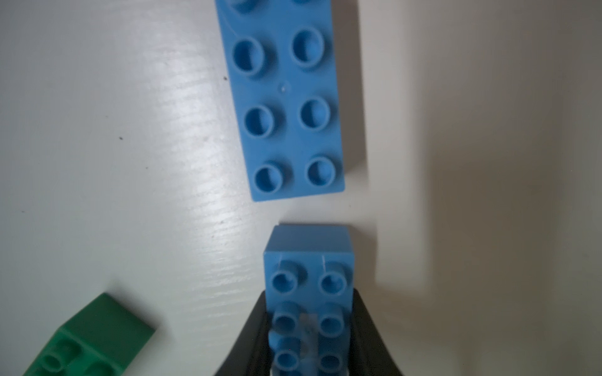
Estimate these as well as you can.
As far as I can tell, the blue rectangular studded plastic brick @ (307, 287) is 7.5 centimetres from the camera.
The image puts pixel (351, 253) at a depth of 7.3 centimetres.
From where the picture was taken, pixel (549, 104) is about 8.2 centimetres away.
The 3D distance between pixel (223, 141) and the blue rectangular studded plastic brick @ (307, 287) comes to 6.2 centimetres.
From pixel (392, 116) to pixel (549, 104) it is 6.1 centimetres.
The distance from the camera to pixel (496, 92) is 8.0 centimetres.
